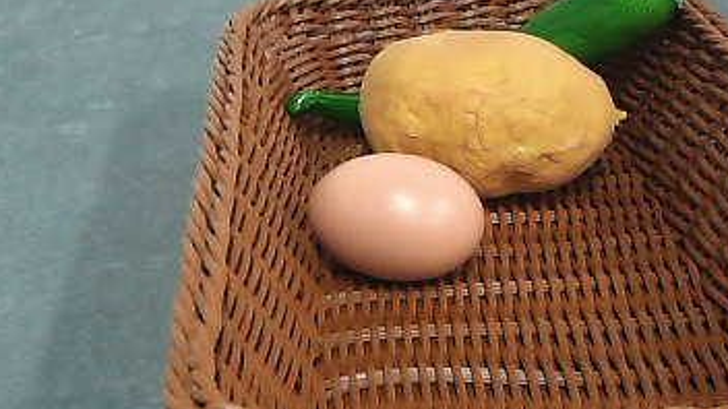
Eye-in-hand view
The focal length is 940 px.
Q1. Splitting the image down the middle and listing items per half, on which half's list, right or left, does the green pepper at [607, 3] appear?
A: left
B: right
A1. B: right

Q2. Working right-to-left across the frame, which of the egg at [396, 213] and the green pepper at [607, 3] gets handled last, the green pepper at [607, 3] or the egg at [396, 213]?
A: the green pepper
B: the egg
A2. B: the egg

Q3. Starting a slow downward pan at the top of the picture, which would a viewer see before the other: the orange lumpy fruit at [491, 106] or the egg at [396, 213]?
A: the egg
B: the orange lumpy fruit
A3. B: the orange lumpy fruit

